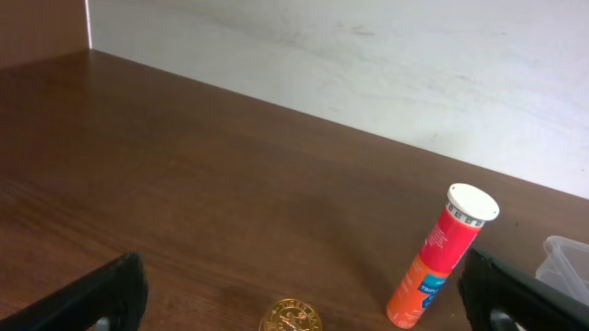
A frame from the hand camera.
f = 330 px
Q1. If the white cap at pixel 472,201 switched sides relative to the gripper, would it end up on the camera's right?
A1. no

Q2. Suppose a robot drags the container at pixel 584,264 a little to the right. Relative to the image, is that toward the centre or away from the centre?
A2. away from the centre

